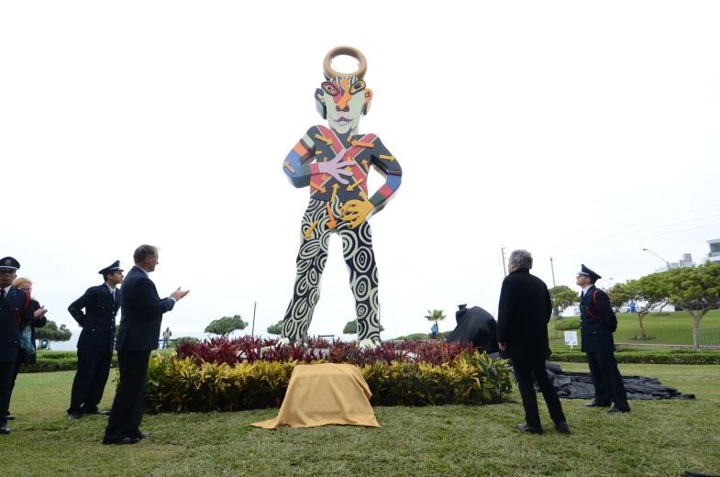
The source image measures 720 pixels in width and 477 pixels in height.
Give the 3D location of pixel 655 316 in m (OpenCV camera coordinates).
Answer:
(27.99, 7.34, 41.94)

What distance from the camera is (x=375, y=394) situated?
5.45m

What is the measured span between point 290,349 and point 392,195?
4.04 metres

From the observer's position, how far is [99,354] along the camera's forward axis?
17.8 feet

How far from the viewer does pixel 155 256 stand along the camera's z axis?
4223 millimetres

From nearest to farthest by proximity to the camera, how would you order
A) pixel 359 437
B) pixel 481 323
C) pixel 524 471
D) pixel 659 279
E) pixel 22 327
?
pixel 524 471, pixel 359 437, pixel 22 327, pixel 481 323, pixel 659 279

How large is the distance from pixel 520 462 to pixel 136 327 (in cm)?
338

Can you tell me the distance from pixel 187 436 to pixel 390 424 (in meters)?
1.85

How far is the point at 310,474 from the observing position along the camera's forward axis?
2906 millimetres

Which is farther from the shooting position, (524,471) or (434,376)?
(434,376)

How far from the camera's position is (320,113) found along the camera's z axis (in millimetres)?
9930

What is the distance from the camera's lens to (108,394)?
7098 millimetres

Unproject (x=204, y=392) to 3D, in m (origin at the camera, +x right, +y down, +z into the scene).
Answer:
(-1.79, 1.78, 5.12)

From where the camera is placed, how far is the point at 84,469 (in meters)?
3.08

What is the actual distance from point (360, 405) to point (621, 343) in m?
26.2

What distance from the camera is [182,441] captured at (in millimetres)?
3771

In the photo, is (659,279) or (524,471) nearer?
(524,471)

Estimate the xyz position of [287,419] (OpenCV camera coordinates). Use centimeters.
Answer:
(-68, 171, 417)

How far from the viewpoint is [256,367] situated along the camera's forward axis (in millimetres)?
5297

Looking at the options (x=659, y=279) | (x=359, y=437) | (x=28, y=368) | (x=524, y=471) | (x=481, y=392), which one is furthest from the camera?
(x=659, y=279)

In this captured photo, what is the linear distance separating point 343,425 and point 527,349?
1884 millimetres

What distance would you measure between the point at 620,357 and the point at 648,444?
11.5 meters

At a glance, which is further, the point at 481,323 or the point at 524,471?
the point at 481,323
